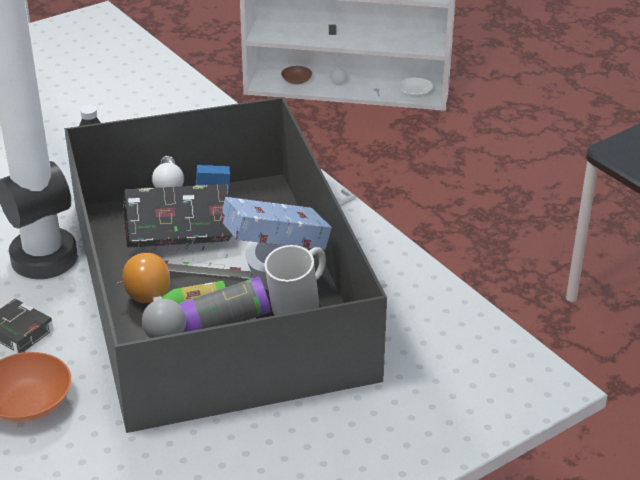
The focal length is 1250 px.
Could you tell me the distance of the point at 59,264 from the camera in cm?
212.9

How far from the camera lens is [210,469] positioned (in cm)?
179.0

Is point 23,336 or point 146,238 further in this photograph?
point 146,238

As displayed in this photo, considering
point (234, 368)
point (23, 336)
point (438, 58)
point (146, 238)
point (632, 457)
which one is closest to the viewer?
point (234, 368)

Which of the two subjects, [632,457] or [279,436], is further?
[632,457]

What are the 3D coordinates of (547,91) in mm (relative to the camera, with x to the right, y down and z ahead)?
(757, -494, 4160)

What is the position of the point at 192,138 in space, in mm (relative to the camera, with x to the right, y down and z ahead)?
(-233, -186, 2287)

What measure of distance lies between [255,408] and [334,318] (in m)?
0.193

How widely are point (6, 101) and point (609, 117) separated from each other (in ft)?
8.280

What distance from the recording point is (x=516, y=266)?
11.172 ft

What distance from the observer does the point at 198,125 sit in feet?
7.462

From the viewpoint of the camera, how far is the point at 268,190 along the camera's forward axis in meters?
2.347

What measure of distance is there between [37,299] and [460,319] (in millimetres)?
705

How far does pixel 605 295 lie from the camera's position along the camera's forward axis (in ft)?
10.849

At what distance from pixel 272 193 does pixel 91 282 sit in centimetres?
39.9

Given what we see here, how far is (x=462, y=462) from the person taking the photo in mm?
1802

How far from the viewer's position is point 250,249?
2.095 metres
